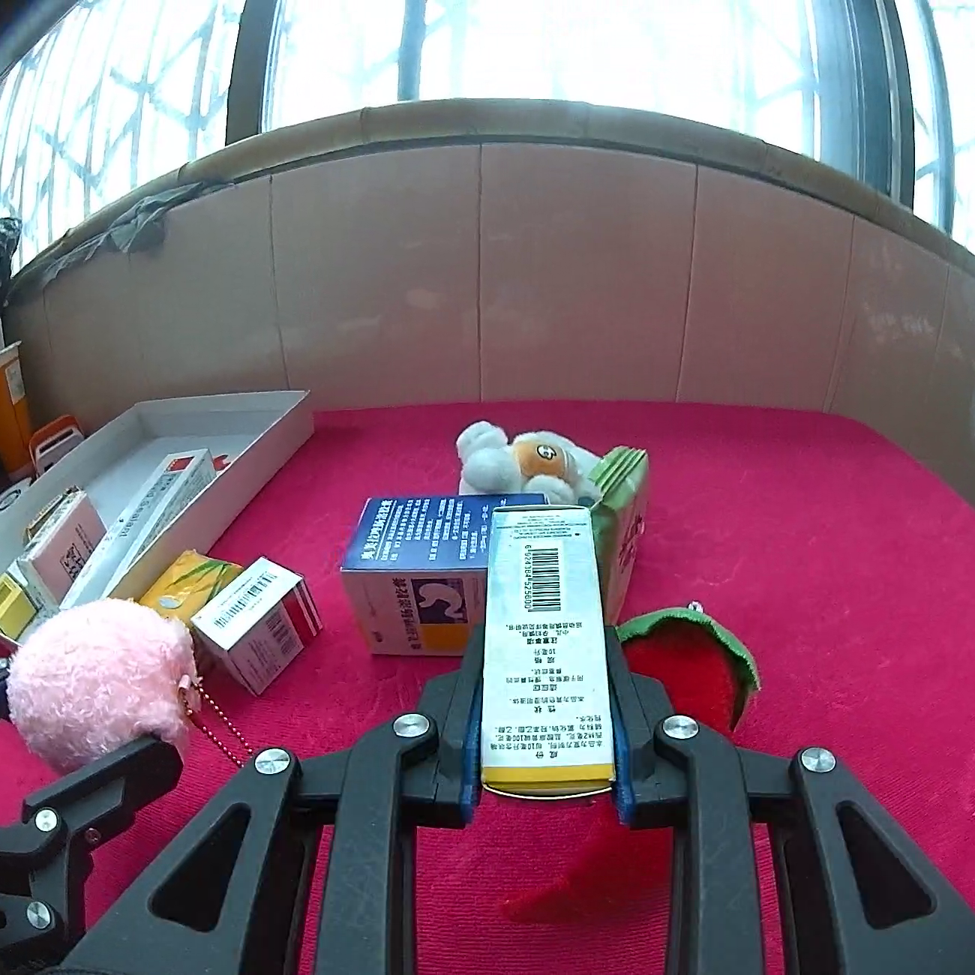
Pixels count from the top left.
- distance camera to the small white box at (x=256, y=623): 156 millimeters.
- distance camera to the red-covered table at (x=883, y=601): 208 millimeters.
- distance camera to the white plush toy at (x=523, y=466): 208 millimeters.
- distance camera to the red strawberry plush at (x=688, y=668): 134 millimeters.
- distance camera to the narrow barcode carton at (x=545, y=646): 92 millimeters.
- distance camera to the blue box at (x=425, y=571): 159 millimeters.
